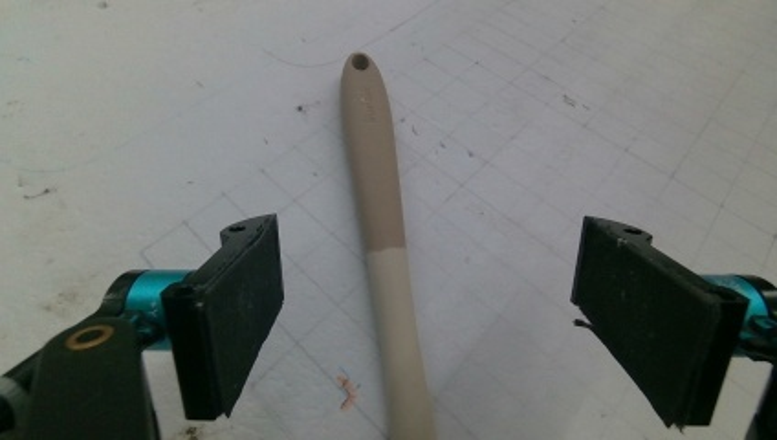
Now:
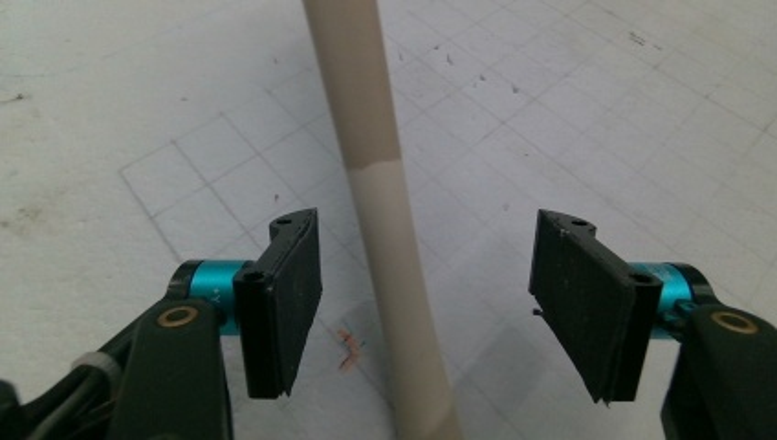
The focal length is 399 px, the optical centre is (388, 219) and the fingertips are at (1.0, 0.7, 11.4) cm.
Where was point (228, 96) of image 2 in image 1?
[227, 177]
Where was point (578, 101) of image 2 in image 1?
[522, 161]
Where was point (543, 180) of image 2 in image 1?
[496, 234]
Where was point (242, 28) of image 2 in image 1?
[234, 112]
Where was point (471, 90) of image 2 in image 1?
[434, 157]
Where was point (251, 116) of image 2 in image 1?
[249, 194]
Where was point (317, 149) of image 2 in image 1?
[308, 220]
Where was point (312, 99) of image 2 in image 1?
[300, 175]
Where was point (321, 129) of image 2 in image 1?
[309, 201]
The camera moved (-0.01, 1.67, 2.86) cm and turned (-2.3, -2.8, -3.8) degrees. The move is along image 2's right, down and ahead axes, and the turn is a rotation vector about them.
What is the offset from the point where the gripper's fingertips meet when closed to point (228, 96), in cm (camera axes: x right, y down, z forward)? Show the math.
Same point in image 1: (227, 177)
Lens distortion: small
With the camera's turn undone = (227, 177) rotated by (2.3, 2.8, 3.8) degrees = (252, 152)
Parallax in y = 152 - 96 = 56 px
Pixels from centre = 152 - 219 = -67 px
Depth = (focal length * move down - pixels from centre * move ahead) / parallax = (399 * 1.67 - (-67) * 2.86) / 56 = (666.33 - (-191.62)) / 56 = 857.95 / 56 = 15.3 cm
Right of the camera = (x - centre x) * depth / focal length = (228 - 388) * 15.3 / 399 = -6.1 cm
Down from the camera = (y - centre y) * depth / focal length = (96 - 219) * 15.3 / 399 = -4.7 cm
From the fingertips = (right, down, depth) - fingertips = (-6.1, -4.7, 15.3) - (1.0, 0.7, 11.4) = (-7.1, -5.4, 3.9) cm
Is that point where the fingertips would close? no
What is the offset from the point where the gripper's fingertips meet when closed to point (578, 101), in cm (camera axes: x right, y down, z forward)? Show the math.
Same point in image 1: (522, 161)
Lens distortion: small
With the camera's turn undone = (522, 161) rotated by (2.3, 2.8, 3.8) degrees = (549, 153)
Parallax in y = 153 - 101 = 52 px
Pixels from centre = 153 - 219 = -66 px
Depth = (focal length * move down - pixels from centre * move ahead) / parallax = (399 * 1.67 - (-66) * 2.86) / 52 = (666.33 - (-188.76)) / 52 = 855.09 / 52 = 16.4 cm
Right of the camera = (x - centre x) * depth / focal length = (578 - 388) * 16.4 / 399 = 7.8 cm
Down from the camera = (y - centre y) * depth / focal length = (101 - 219) * 16.4 / 399 = -4.9 cm
From the fingertips = (right, down, depth) - fingertips = (7.8, -4.9, 16.4) - (1.0, 0.7, 11.4) = (6.8, -5.6, 5.0) cm
Is that point where the fingertips would close? no
